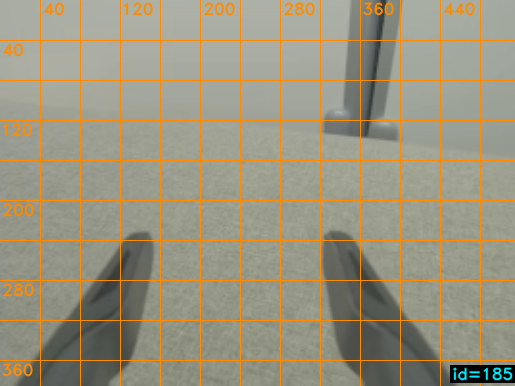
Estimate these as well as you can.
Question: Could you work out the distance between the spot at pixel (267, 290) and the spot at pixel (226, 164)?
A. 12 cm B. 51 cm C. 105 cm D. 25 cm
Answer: A.

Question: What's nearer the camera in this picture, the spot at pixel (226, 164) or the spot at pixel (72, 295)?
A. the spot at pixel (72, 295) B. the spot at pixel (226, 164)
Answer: A.

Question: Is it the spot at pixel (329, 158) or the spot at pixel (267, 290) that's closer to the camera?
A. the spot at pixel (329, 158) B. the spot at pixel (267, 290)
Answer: B.

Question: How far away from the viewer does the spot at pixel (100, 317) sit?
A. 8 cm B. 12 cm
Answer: A.

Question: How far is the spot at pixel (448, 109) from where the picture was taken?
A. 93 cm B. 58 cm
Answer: B.

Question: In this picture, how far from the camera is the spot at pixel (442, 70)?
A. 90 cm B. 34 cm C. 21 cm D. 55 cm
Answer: D.

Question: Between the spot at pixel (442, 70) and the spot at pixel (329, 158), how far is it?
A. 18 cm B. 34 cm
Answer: B.

